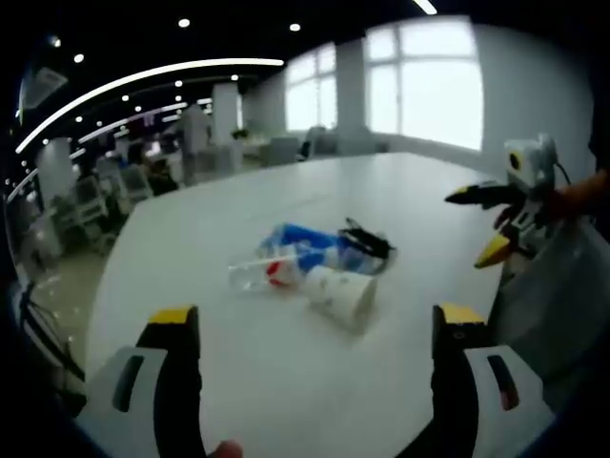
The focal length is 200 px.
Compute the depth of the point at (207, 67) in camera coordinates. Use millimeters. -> 3413mm
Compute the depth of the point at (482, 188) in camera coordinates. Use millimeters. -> 240mm
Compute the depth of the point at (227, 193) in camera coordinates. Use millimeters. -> 760mm
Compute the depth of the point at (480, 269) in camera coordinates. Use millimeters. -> 305mm
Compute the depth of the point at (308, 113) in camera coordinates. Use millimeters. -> 3789mm
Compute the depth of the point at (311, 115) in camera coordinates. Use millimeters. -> 3769mm
